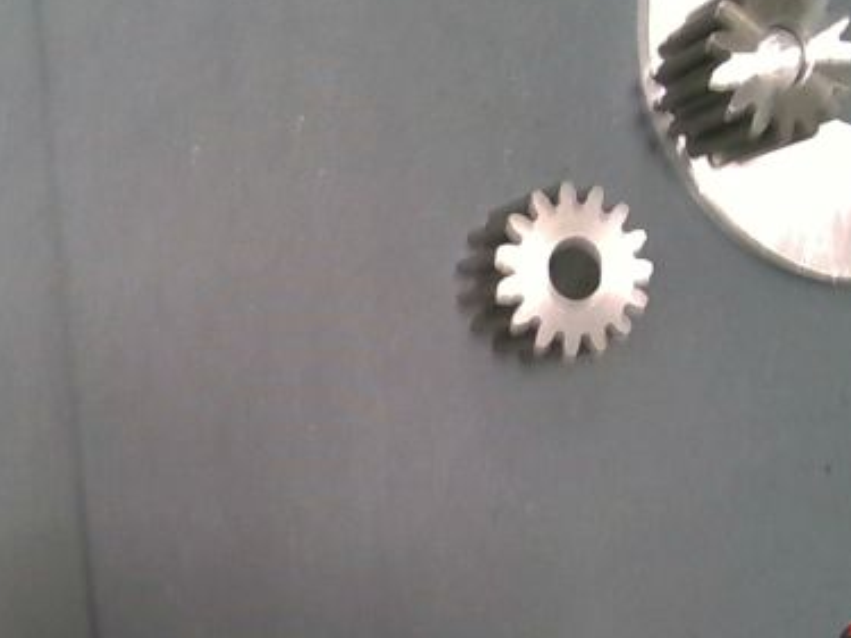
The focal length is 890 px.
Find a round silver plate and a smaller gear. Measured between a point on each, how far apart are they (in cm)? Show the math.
Round silver plate: at (836, 207), depth ≈ 26.0 cm
Smaller gear: at (573, 287), depth ≈ 23.6 cm
Offset across the image ≈ 9.0 cm
Depth offset = 26.0 − 23.6 = 2.4 cm
Straight-line distance = √(offset across the image² + depth offset²) = √(9.0² + 2.4²) = 9.3 cm
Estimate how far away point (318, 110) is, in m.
0.229
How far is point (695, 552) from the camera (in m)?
0.266
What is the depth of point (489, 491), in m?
0.249
